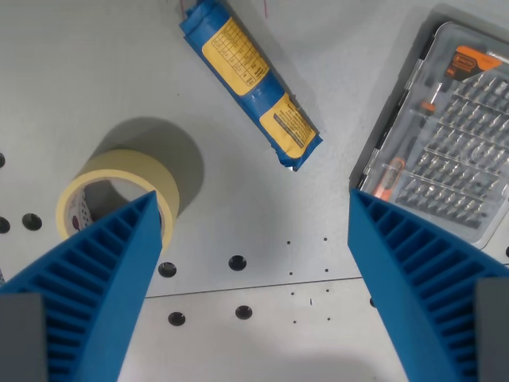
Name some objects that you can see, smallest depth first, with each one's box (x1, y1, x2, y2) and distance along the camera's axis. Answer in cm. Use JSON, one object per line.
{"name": "blue battery pack", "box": [180, 0, 322, 170], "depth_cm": 35.7}
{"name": "masking tape roll", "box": [56, 150, 180, 250], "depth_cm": 41.3}
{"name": "clear screwdriver bit case", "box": [361, 23, 509, 248], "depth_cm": 41.5}

